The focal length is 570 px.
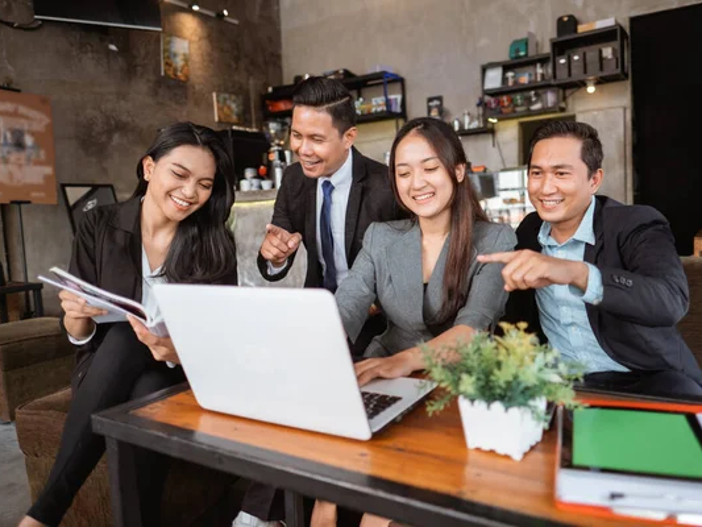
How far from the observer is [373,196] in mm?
2412

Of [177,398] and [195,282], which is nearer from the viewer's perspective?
[177,398]

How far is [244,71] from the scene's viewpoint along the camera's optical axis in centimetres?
756

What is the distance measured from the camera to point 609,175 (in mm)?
5784

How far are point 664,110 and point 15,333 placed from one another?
5788 millimetres

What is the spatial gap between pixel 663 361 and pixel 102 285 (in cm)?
167

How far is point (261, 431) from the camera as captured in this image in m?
0.97

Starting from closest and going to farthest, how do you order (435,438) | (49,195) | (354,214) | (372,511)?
1. (372,511)
2. (435,438)
3. (354,214)
4. (49,195)

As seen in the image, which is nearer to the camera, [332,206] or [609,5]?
[332,206]

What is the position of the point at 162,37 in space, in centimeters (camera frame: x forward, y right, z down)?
(660, -214, -257)

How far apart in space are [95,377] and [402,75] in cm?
623

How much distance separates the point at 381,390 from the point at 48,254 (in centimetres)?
552

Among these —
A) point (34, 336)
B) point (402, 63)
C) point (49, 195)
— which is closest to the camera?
point (34, 336)

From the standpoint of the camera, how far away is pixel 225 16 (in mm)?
7200

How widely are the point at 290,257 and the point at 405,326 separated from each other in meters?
0.82

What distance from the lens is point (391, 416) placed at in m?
0.96

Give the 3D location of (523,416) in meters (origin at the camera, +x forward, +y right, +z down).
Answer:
(0.80, 0.24, 0.21)

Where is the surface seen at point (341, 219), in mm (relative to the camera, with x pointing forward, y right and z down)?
(2475, -39, -190)

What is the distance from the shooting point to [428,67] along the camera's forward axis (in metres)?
6.80

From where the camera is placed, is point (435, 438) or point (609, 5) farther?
point (609, 5)

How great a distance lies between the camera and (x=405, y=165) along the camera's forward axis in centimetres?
167

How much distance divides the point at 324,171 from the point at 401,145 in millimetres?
730

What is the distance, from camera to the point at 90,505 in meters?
1.81
